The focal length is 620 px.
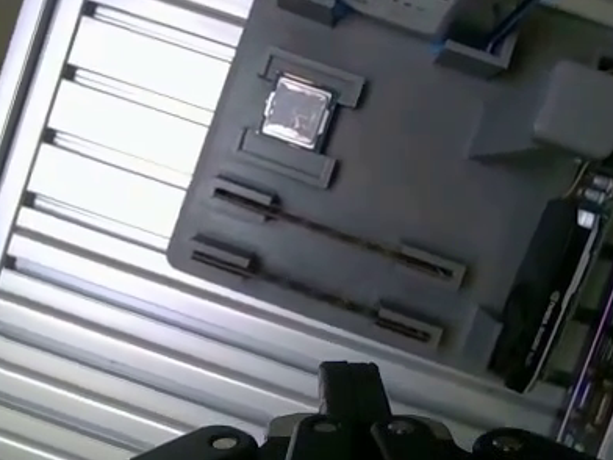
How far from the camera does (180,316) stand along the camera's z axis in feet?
1.20

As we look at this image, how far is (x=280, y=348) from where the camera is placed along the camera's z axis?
36.5cm

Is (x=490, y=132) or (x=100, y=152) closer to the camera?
(x=490, y=132)

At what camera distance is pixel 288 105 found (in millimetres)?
335

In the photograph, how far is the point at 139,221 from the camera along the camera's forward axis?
36.2 centimetres

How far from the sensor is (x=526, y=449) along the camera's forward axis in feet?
0.36

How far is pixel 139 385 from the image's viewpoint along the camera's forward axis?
37.1cm

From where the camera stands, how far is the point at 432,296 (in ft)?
1.16

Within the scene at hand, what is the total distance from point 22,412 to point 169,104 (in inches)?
8.07

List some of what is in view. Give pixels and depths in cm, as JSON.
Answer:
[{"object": "ram", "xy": [327, 235], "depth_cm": 35.1}, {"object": "grey holder", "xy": [432, 124], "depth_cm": 34.4}, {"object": "small silver processor", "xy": [297, 111], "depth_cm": 33.5}]

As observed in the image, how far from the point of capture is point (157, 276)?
364 millimetres

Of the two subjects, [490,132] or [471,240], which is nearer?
[490,132]

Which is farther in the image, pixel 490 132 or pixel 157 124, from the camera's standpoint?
pixel 157 124

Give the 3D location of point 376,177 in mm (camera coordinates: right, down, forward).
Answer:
(39, -30, 348)

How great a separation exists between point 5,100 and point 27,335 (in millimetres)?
140

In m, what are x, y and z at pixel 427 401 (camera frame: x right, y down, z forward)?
(0.070, 0.099, 0.364)

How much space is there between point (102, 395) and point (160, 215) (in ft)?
0.37

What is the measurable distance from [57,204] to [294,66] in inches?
6.38
